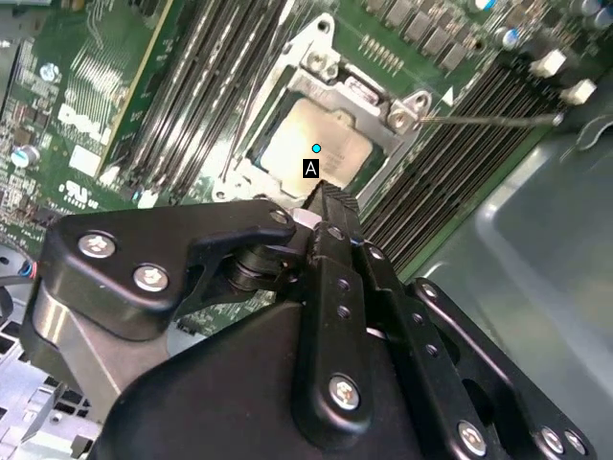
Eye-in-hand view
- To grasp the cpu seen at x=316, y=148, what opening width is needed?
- About 4.4 cm.
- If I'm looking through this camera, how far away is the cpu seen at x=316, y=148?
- About 18.3 cm.
